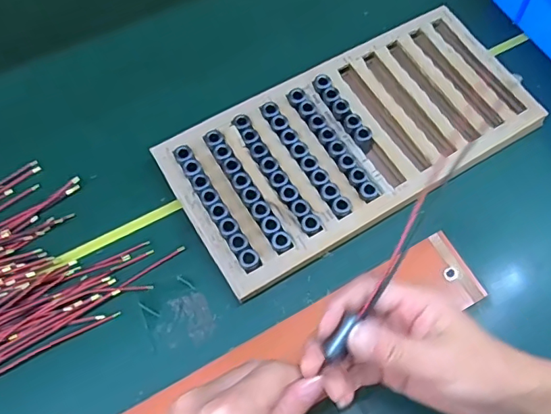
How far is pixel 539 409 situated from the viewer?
0.312 m

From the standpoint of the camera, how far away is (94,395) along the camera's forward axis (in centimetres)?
42.1

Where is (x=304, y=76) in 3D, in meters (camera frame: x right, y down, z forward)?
(0.031, -0.133, 0.513)

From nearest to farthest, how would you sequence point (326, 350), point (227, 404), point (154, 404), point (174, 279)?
point (227, 404) → point (326, 350) → point (154, 404) → point (174, 279)

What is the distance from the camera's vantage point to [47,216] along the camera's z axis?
49.2 cm

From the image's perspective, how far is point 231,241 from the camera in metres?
0.443

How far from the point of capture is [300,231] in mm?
445

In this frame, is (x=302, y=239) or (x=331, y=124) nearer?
(x=302, y=239)

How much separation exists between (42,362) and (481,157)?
440mm

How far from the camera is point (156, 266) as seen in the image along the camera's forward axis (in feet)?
1.528

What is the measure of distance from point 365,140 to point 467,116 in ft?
0.376

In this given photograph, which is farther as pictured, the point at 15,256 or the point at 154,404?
the point at 15,256

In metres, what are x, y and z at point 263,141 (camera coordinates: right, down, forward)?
(-0.010, -0.063, 0.485)

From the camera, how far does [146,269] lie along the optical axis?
46.5 cm

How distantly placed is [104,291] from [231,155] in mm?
165

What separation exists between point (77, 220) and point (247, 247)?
16.8cm

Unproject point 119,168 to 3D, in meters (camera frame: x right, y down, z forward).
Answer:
(-0.152, -0.038, 0.512)

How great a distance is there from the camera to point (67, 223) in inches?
19.20

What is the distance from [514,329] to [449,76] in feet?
0.869

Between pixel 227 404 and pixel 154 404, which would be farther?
pixel 154 404

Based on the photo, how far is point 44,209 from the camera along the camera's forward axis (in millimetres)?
496

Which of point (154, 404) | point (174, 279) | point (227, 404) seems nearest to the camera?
point (227, 404)

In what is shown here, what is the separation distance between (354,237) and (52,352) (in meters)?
0.275
